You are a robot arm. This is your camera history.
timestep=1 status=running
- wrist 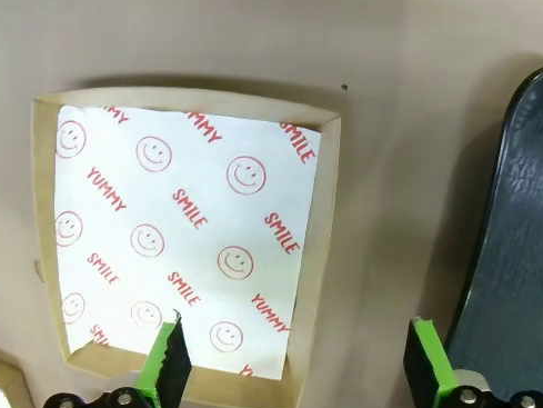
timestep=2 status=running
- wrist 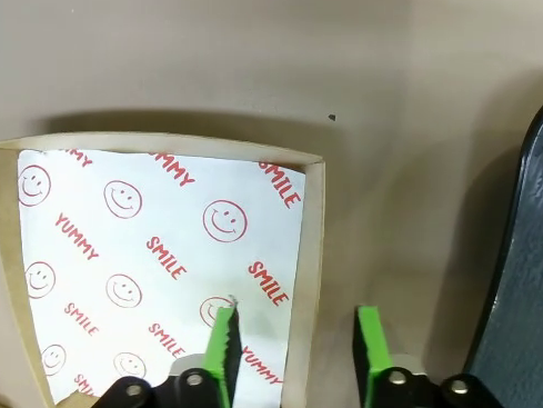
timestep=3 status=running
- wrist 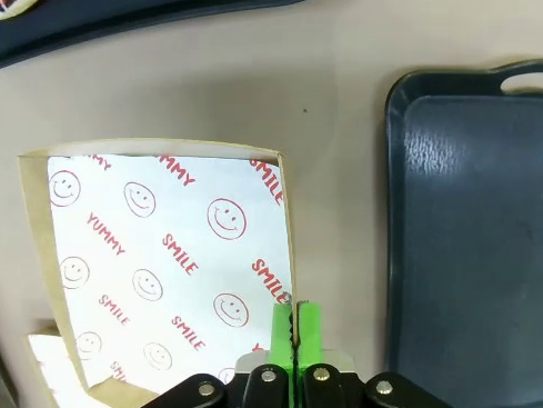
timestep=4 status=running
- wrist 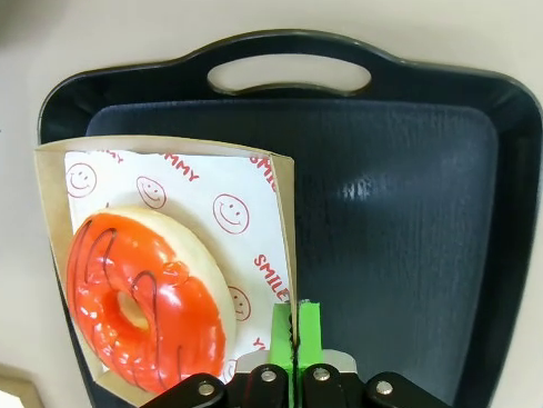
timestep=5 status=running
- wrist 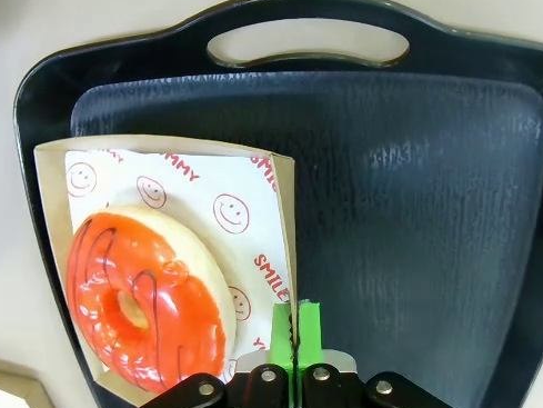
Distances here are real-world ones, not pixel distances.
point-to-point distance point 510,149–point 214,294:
15.7 cm
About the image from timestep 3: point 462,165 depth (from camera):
31.1 cm
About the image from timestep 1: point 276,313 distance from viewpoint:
19.9 cm
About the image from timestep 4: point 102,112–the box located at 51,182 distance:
7.0 cm
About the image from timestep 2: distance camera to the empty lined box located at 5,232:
14.7 cm
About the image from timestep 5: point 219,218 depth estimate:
15.6 cm
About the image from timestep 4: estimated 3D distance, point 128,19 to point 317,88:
12.0 cm
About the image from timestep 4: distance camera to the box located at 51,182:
17.2 cm
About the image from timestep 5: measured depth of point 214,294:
15.2 cm
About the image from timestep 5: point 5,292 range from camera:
24.8 cm
